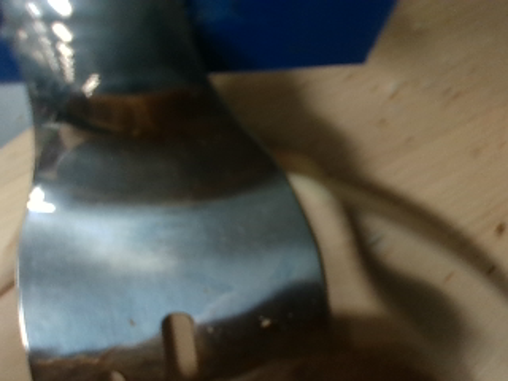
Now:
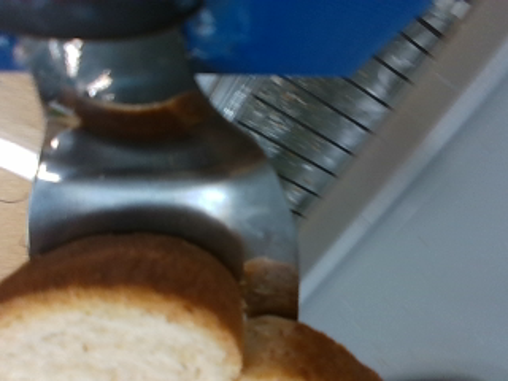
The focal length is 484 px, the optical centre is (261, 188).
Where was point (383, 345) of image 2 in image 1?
out of view
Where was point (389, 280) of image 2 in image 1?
out of view
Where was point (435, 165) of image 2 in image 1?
out of view
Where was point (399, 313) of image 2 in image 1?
out of view
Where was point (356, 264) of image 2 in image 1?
out of view
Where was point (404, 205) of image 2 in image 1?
out of view
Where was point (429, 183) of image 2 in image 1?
out of view
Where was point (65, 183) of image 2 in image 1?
moved
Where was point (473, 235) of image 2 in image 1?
out of view
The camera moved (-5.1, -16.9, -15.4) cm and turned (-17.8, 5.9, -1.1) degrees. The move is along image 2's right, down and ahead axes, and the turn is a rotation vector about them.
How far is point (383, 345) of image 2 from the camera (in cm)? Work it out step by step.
Same point in image 1: out of view, so can't triangulate
Depth by eye ≈ 22.5 cm
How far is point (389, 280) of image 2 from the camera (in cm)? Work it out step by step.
Same point in image 1: out of view, so can't triangulate
Depth by eye ≈ 20.3 cm
